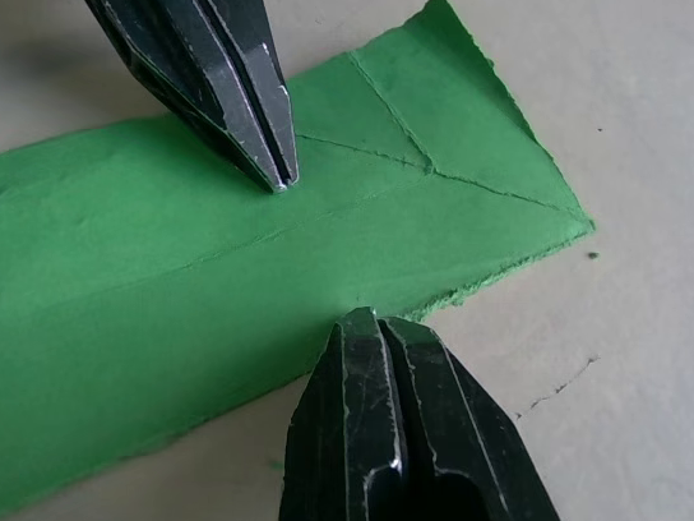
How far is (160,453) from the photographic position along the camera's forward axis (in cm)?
9.1

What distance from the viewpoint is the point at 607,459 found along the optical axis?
0.10 m

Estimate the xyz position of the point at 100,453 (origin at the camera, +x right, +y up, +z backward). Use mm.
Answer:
(-45, -36, -90)

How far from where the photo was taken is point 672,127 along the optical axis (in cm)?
14.2

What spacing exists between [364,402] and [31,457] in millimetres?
66

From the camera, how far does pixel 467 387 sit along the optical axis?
0.07 m

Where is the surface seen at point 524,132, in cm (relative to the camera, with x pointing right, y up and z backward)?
(4.7, 3.4, -13.2)

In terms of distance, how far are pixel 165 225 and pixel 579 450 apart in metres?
0.10

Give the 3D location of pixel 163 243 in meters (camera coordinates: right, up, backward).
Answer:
(-0.041, 0.004, -0.112)

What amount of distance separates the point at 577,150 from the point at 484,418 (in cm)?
9.2

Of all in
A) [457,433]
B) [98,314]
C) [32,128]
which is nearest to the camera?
[457,433]

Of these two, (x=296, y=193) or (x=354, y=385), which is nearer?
(x=354, y=385)

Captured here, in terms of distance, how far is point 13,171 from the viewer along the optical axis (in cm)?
11.8

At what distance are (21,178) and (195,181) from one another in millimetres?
41

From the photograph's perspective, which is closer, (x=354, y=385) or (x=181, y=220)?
(x=354, y=385)

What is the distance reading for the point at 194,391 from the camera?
9.6cm

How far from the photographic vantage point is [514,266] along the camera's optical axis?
11.3 centimetres

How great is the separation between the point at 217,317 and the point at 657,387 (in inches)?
3.73

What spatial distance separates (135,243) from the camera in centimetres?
11.2

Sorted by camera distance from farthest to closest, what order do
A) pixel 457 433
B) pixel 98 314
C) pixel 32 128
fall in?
pixel 32 128 → pixel 98 314 → pixel 457 433

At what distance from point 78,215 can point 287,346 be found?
0.191 ft

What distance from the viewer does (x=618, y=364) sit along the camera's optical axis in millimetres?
107

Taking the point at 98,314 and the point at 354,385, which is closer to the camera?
the point at 354,385
